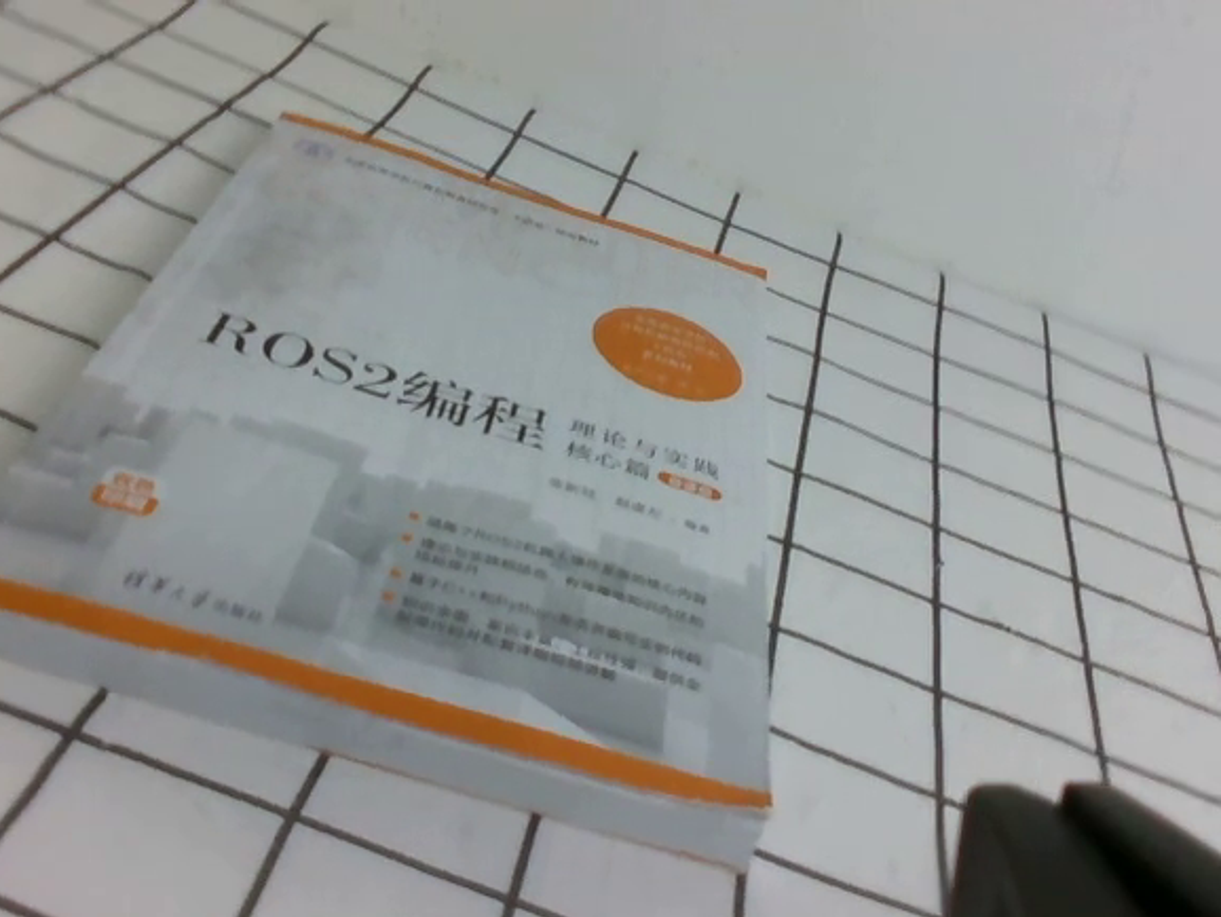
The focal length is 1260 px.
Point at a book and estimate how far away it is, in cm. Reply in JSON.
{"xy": [402, 491], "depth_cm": 32.8}
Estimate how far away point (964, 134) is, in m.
0.532
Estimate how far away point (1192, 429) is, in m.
0.531
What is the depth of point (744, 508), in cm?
36.4
